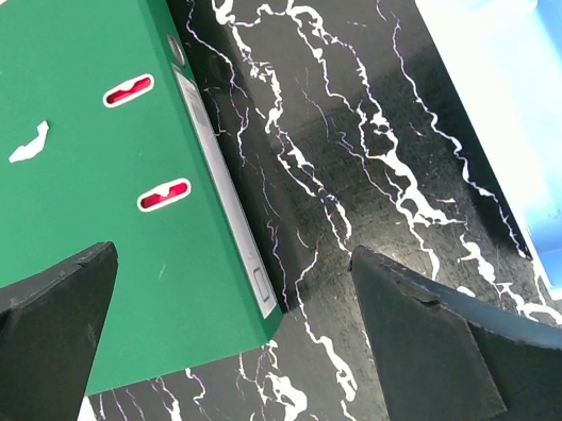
Trimming one side off the image so that the green binder near (78, 59) is cut out, which side goes, the right or left? Format: JSON
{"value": "left"}
Suppose the picture were reflected as in a mirror. Where would the green binder near (78, 59) sit relative to the gripper, left or right? Format: JSON
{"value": "right"}
If the right half of the photo were blacked out, could you still see the part of the outer light blue bin near (500, 18)? Format: JSON
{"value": "no"}
